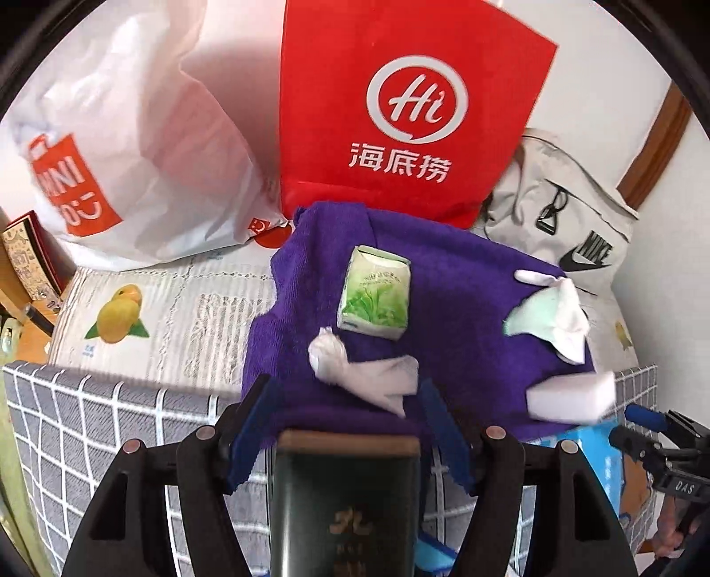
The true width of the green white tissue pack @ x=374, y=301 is 54mm.
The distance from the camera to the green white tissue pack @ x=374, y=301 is 216mm.
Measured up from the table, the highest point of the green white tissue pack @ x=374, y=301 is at 38mm.
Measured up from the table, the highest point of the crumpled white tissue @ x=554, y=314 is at 74mm.
